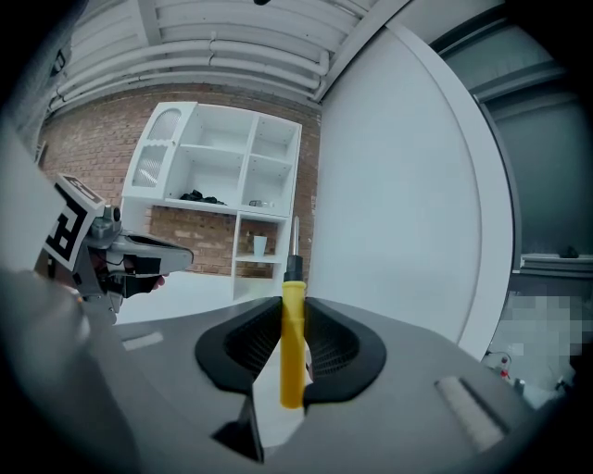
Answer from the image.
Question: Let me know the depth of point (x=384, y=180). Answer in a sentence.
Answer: It's about 22.7 inches away.

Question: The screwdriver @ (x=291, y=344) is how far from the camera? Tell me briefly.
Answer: Maybe 3.7 inches.

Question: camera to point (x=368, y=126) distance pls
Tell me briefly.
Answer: Close to 26.1 inches.

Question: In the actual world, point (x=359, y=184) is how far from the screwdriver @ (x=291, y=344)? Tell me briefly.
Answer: About 32.4 inches, straight-line.

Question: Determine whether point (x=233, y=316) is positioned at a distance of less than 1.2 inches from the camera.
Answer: No.

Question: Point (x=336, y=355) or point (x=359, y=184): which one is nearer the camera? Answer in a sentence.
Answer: I'd say point (x=336, y=355).

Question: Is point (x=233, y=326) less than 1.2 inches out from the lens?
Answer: No.

